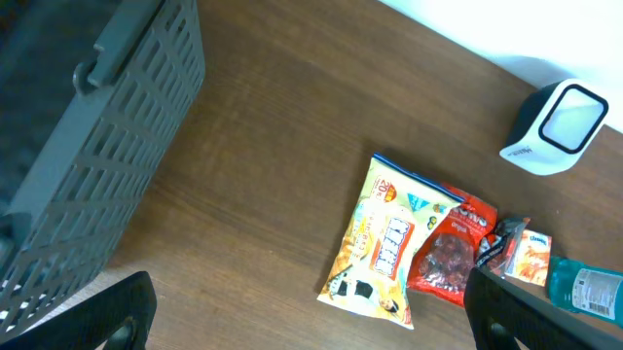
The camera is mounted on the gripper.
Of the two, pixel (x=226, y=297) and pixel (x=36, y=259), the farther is pixel (x=226, y=297).
